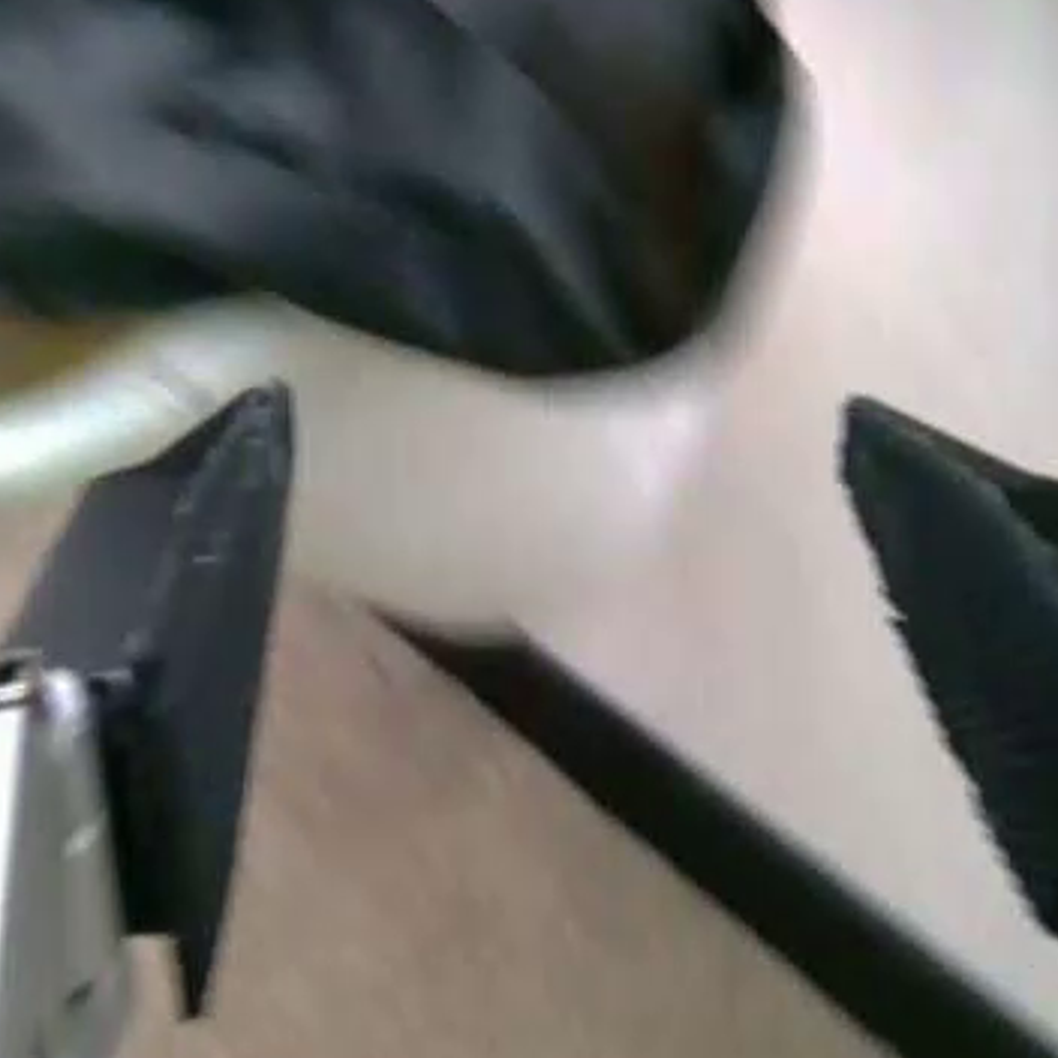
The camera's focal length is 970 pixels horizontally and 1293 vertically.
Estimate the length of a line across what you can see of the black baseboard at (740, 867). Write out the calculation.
Actual span ≈ 5.1 cm
Edges: (715, 900), (771, 829)
Span in the image = √((771 - 715)² + (900 - 829)²) = 90 px
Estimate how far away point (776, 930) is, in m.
0.521
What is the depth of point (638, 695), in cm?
55.8
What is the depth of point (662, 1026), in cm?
51.2
